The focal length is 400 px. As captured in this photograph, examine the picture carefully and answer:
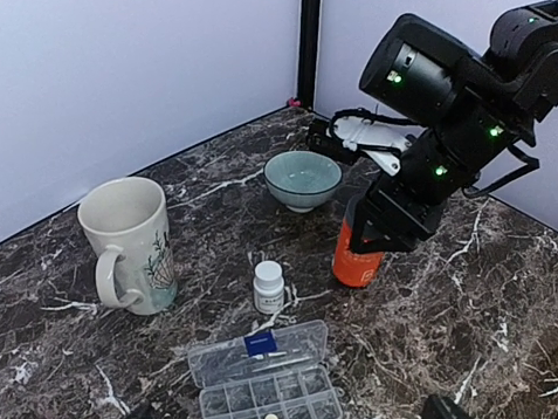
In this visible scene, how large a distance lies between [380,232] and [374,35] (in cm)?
55.1

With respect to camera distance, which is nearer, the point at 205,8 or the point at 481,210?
the point at 481,210

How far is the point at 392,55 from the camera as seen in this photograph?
0.250 metres

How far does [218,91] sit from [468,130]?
0.581m

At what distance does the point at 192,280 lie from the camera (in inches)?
19.11

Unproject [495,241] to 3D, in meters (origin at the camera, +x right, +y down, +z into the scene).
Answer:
(0.325, 0.048, 0.543)

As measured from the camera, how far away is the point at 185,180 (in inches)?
25.64

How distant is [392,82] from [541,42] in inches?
4.30

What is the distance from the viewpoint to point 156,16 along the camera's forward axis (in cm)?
58.6

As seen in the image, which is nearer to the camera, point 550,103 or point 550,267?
point 550,103

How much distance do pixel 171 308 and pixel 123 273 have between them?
3.55 inches

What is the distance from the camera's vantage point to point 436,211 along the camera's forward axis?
33.7 centimetres

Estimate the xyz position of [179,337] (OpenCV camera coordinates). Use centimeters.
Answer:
(-11.0, 14.1, 41.9)

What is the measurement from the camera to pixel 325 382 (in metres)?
0.374

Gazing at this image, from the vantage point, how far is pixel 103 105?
23.45 inches

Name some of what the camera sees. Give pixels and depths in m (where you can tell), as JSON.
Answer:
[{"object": "cream patterned mug", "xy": [132, 245], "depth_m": 0.363}, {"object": "clear organiser box", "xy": [267, 385]}, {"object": "small white-capped bottle", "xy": [267, 286], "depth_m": 0.420}]

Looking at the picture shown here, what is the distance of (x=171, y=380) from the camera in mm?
377

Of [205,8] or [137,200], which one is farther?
[205,8]
